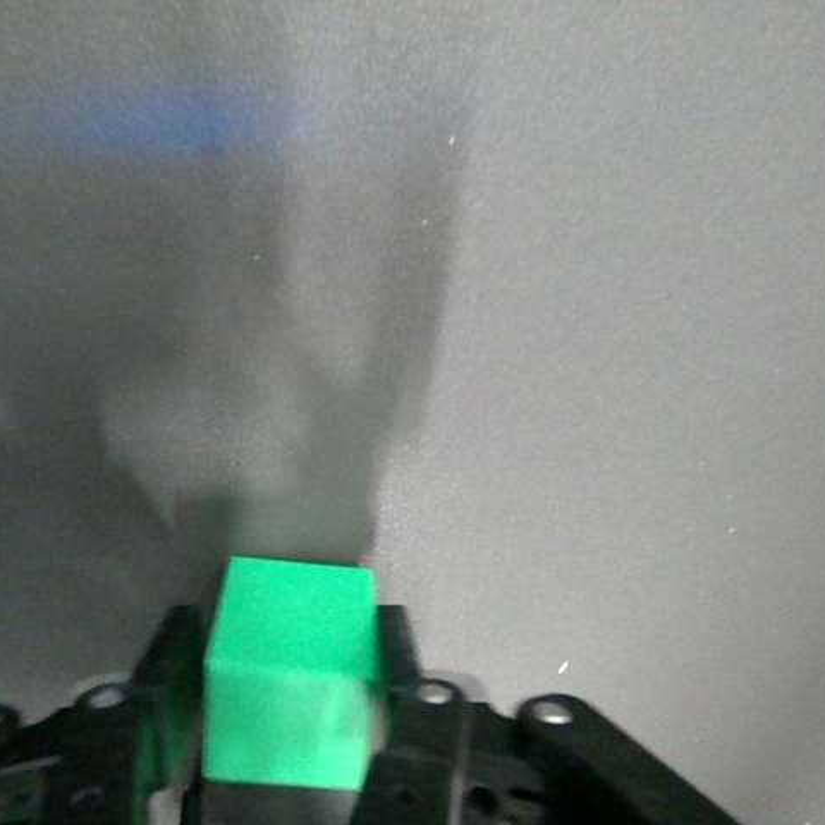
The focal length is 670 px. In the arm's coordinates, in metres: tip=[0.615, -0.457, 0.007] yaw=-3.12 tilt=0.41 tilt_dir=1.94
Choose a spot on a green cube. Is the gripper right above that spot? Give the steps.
Green cube: pixel (293, 653)
Spot straight below the gripper: (288, 671)
Gap right in the picture ≈ 0.000 m
Gap up in the picture ≈ 0.027 m
Picture right, in the arm's axes = (cos(yaw), sin(yaw)) = (cos(-3.12), sin(-3.12)) = (-1.000, -0.022)
Picture up, in the arm's axes = (-sin(yaw), cos(yaw)) = (0.022, -1.000)
Move = gap right × picture right + gap up × picture up = 0.000 × (-1.000, -0.022) + 0.027 × (0.022, -1.000) = (0.001, -0.027) m
Target = tip + move = (0.615, -0.457) + (0.001, -0.027) = (0.616, -0.484) m
Length of the move = √(0.001² + (-0.027)²) = 0.027 m
Lined up (within 0.02 m)? 0.027 ≥ 0.02, so no
